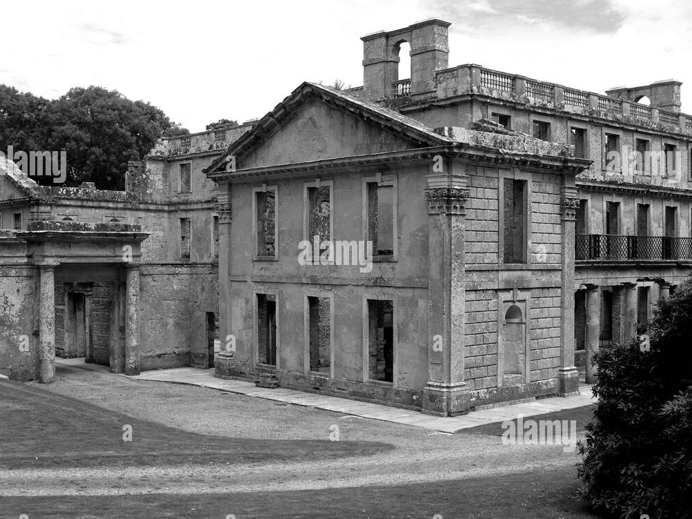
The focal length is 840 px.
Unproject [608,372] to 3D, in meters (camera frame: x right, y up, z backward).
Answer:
(4.37, -1.88, -14.08)

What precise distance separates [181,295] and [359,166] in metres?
12.8

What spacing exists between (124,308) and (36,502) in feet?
69.7

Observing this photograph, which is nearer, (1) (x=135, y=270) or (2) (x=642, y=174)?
(1) (x=135, y=270)

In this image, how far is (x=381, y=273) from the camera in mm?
28001

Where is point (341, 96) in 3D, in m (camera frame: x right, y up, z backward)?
(-0.17, 5.48, -28.56)

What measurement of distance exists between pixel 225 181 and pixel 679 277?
2104cm

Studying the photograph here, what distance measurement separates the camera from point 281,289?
3165 centimetres

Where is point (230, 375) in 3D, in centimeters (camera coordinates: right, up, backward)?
(-466, -467, -3372)

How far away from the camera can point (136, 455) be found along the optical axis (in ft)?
61.0

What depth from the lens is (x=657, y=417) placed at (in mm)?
12897

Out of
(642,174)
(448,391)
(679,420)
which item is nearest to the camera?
(679,420)

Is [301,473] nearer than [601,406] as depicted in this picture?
No

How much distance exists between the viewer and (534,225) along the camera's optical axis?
1143 inches

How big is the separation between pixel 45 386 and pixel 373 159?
14.6m

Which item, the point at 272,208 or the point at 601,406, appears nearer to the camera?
the point at 601,406

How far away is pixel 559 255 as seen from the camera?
29.9 metres

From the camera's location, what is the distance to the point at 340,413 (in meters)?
26.4

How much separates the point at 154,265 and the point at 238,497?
22.6 meters

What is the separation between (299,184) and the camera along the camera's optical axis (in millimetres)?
31115

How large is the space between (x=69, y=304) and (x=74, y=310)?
0.38m

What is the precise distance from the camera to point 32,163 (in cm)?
6206

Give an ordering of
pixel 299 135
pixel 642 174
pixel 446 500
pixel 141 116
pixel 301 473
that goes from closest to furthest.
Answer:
pixel 446 500 → pixel 301 473 → pixel 299 135 → pixel 642 174 → pixel 141 116
